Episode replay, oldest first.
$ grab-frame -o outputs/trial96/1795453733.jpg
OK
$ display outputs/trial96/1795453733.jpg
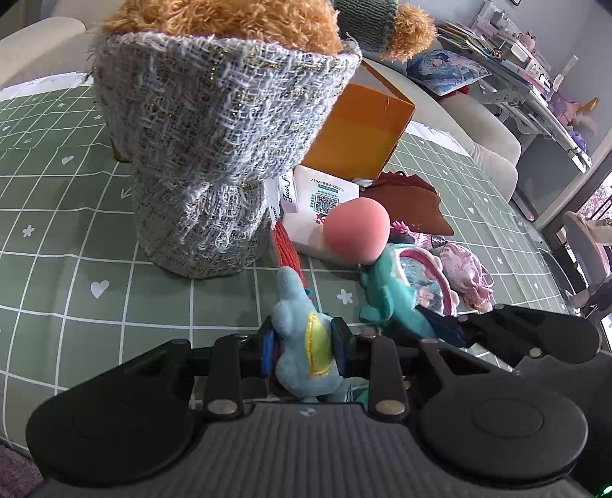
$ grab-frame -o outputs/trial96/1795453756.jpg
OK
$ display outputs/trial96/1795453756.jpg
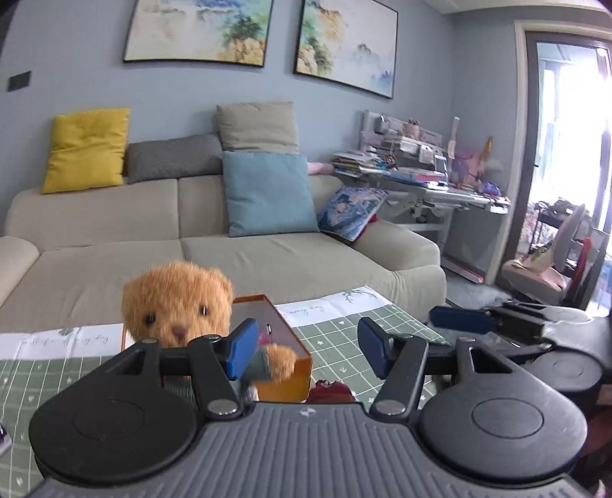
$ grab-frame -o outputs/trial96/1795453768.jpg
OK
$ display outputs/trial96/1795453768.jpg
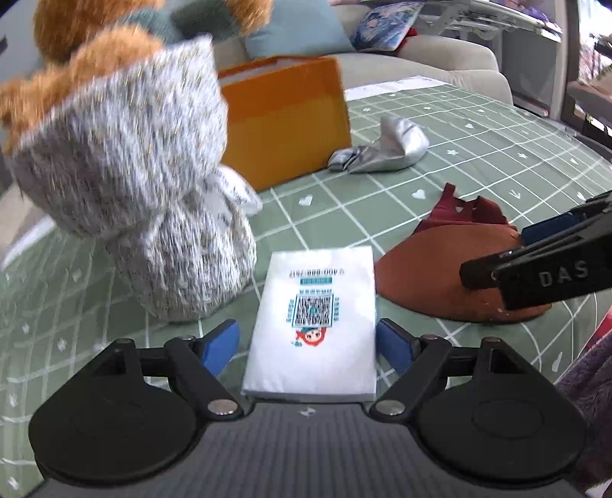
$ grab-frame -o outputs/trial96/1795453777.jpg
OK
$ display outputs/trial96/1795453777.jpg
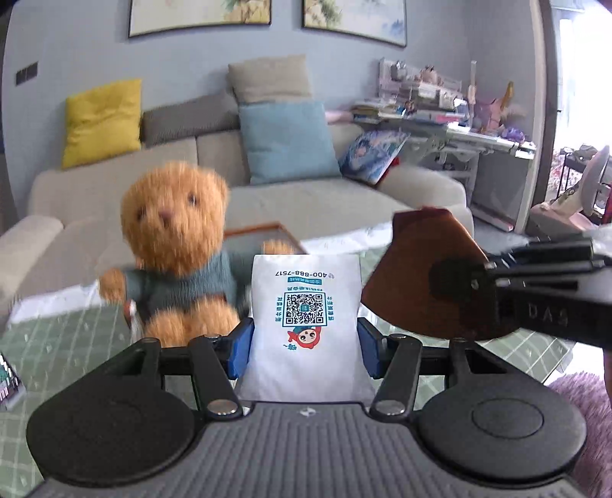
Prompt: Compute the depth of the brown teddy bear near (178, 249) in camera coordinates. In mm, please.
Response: 237

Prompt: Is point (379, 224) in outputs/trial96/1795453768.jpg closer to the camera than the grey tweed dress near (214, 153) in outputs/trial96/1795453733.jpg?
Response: no

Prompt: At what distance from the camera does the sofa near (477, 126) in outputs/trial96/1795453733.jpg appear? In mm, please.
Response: 830

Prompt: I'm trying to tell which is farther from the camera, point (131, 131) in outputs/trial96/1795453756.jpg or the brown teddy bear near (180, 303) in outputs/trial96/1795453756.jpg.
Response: point (131, 131) in outputs/trial96/1795453756.jpg

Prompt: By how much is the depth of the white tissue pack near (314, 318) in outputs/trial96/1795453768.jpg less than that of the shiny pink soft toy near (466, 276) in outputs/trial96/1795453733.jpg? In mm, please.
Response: 115

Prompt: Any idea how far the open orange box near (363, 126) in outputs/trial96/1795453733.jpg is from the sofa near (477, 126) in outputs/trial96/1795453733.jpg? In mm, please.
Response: 880

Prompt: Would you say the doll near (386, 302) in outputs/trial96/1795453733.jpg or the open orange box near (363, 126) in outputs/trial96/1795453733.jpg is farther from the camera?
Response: open orange box

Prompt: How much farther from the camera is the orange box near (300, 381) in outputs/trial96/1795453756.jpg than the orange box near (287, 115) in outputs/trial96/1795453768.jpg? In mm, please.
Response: 165

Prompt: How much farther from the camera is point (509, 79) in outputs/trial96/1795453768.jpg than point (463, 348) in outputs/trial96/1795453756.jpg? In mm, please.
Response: 1372

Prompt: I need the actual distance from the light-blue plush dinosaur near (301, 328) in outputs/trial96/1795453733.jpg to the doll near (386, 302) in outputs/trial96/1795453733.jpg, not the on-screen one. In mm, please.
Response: 97

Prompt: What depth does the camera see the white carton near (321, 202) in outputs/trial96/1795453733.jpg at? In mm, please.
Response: 258

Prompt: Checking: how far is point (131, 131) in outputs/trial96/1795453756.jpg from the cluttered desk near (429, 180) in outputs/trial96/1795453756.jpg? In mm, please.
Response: 1497

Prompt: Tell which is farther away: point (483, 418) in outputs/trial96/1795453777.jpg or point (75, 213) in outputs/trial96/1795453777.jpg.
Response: point (75, 213) in outputs/trial96/1795453777.jpg

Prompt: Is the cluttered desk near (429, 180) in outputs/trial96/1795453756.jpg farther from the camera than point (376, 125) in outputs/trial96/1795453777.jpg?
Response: no

